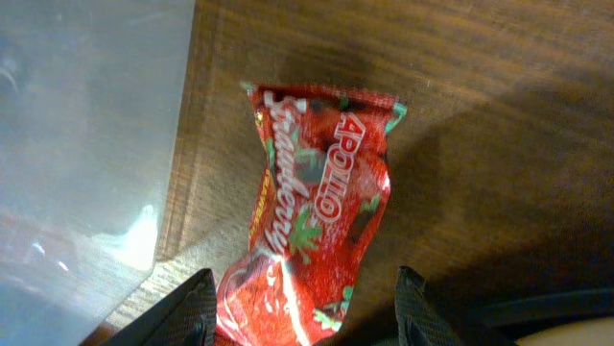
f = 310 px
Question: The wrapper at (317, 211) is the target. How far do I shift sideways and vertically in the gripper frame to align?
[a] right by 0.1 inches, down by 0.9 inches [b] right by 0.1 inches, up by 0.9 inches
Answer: [b] right by 0.1 inches, up by 0.9 inches

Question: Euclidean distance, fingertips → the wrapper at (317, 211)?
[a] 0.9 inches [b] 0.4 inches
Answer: [a] 0.9 inches

